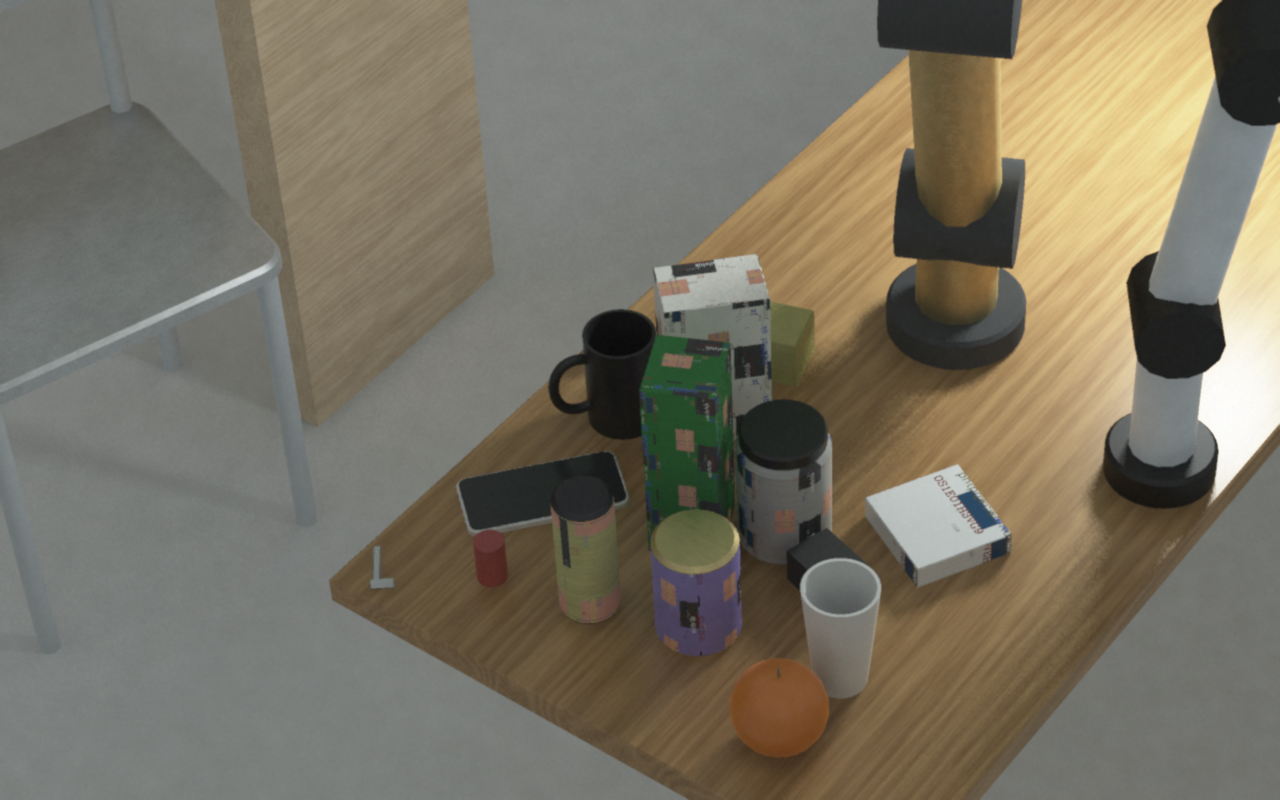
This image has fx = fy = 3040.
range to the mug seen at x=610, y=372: 272 cm
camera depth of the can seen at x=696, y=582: 251 cm
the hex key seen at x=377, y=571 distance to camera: 266 cm
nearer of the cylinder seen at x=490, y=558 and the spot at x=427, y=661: the cylinder seen at x=490, y=558
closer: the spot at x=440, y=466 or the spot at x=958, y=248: the spot at x=958, y=248
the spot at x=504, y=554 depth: 263 cm
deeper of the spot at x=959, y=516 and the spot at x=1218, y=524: the spot at x=1218, y=524
